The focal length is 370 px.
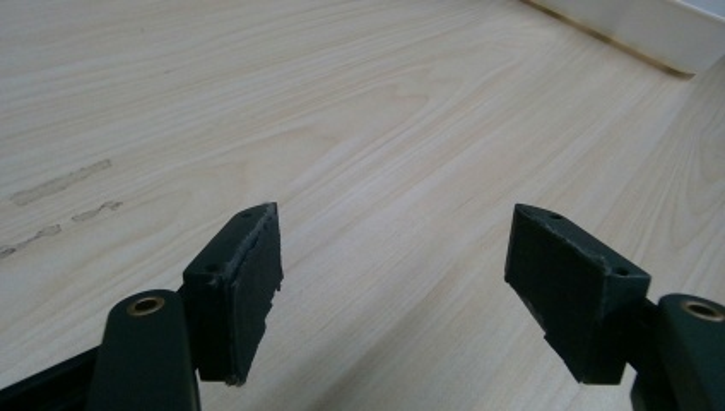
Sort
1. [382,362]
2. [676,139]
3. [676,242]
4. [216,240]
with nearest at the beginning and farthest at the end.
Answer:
[216,240]
[382,362]
[676,242]
[676,139]

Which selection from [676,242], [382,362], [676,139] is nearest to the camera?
[382,362]

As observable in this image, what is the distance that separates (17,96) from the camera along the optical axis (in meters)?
0.19

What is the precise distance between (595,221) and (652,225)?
1.43 inches

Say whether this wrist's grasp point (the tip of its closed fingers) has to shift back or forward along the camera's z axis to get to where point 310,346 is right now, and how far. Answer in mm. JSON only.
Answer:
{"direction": "forward", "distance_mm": 25}

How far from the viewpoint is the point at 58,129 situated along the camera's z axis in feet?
0.60

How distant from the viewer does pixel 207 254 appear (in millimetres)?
74

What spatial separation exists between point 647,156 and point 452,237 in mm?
172

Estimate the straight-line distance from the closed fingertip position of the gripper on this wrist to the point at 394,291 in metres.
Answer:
0.05

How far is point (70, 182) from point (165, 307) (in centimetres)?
14.1

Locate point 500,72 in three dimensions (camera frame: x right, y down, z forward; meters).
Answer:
(0.109, -0.103, 0.288)

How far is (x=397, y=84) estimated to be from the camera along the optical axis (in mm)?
254

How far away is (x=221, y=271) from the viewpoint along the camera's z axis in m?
0.07

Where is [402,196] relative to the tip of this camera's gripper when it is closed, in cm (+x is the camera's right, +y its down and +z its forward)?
(1.1, -1.1, 7.8)

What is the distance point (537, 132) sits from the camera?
0.806ft

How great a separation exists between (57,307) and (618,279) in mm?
170

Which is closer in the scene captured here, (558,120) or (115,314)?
(115,314)

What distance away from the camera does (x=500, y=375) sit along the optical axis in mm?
141

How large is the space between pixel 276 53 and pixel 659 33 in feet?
1.09

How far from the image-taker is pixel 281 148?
19.9 cm

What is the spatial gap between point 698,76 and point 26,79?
52.0 cm

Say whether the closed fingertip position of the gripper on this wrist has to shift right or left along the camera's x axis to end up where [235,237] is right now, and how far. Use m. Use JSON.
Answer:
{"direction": "left", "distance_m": 0.038}

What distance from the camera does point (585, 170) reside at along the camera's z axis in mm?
228

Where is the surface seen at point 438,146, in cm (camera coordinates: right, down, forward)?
(4.6, -3.5, 22.0)

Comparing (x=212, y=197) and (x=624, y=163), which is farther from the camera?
(x=624, y=163)

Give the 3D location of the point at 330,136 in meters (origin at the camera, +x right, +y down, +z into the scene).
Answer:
(-0.017, -0.039, 0.211)

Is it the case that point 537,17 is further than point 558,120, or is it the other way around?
point 537,17
